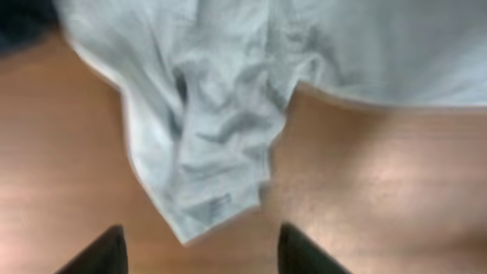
Tool tip moves 30 cm along its heading. Still short of the cloth near (204, 31) afterwards?
a) Yes b) No
b
is it lined up with the cloth near (204, 31) within 2 cm or not
a) No b) Yes
a
